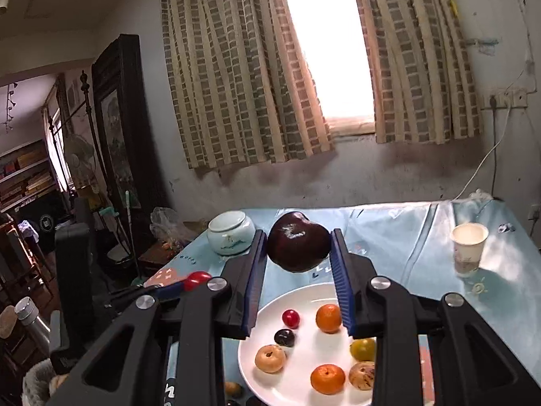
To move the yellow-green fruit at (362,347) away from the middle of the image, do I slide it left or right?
right
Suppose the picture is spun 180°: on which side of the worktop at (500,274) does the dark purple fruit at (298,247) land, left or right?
right
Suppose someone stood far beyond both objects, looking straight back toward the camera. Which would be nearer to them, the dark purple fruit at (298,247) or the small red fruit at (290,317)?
the small red fruit
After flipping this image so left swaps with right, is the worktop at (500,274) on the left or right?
left
